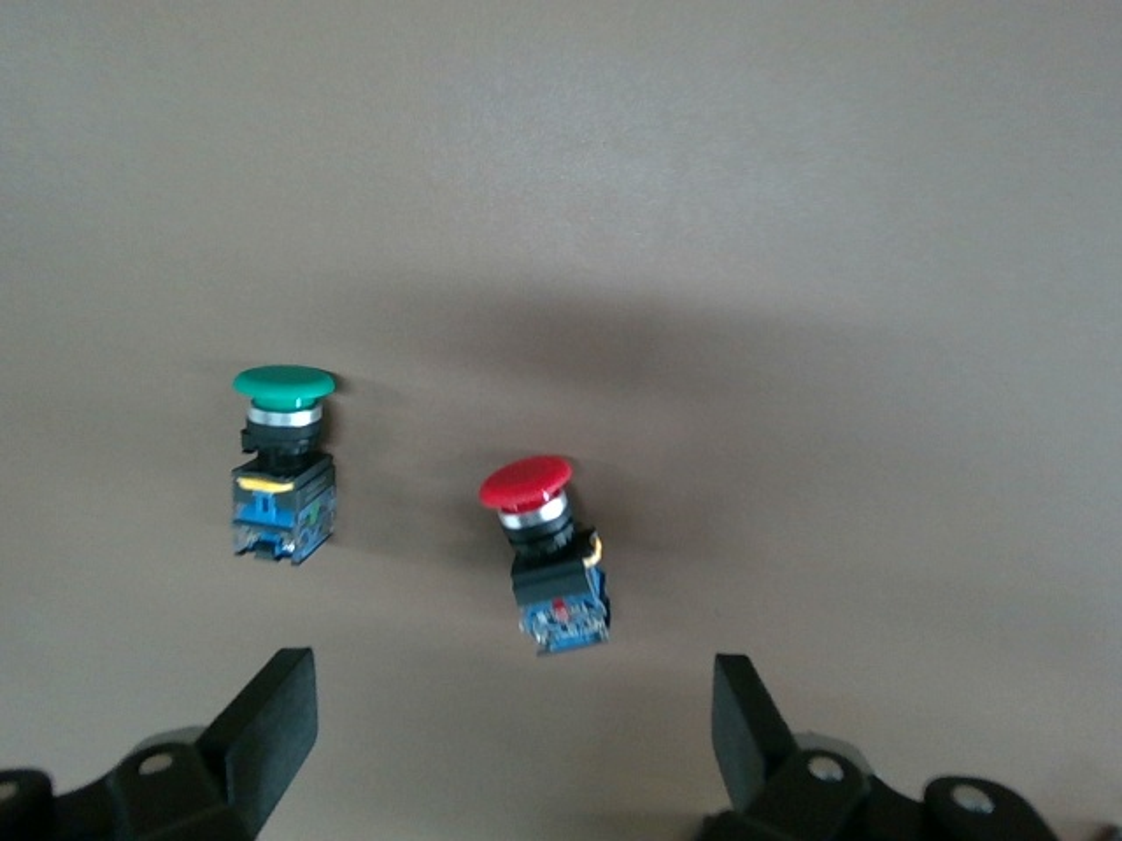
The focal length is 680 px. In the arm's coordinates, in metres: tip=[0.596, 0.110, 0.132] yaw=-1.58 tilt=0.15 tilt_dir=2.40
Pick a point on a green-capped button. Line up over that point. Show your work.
Green-capped button: pixel (274, 386)
Where the gripper would land: (562, 511)
Offset right in the image ≈ -0.111 m
Offset up in the image ≈ 0.052 m
Image right, in the arm's axes = (cos(yaw), sin(yaw)) = (cos(-1.58), sin(-1.58)) = (-0.009, -1.000)
Image up, in the arm's axes = (-sin(yaw), cos(yaw)) = (1.000, -0.009)
Move = offset right * image right + offset up * image up = -0.111 * (-0.009, -1.000) + 0.052 * (1.000, -0.009) = (0.053, 0.111) m
Target = tip + move = (0.596, 0.110) + (0.053, 0.111) = (0.649, 0.221) m
Length of the move = sqrt(0.053^2 + 0.111^2) = 0.123 m
Lined up before the move (within 0.02 m)? 0.123 >= 0.02, so no
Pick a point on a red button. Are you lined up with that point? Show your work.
Red button: pixel (528, 482)
Where the gripper would land: (562, 511)
Offset right in the image ≈ -0.013 m
Offset up in the image ≈ 0.013 m
Image right, in the arm's axes = (cos(yaw), sin(yaw)) = (cos(-1.58), sin(-1.58)) = (-0.009, -1.000)
Image up, in the arm's axes = (-sin(yaw), cos(yaw)) = (1.000, -0.009)
Move = offset right * image right + offset up * image up = -0.013 * (-0.009, -1.000) + 0.013 * (1.000, -0.009) = (0.013, 0.013) m
Target = tip + move = (0.596, 0.110) + (0.013, 0.013) = (0.609, 0.123) m
Length of the move = sqrt(0.013^2 + 0.013^2) = 0.018 m
Lined up (within 0.02 m)? 0.018 < 0.02, so yes
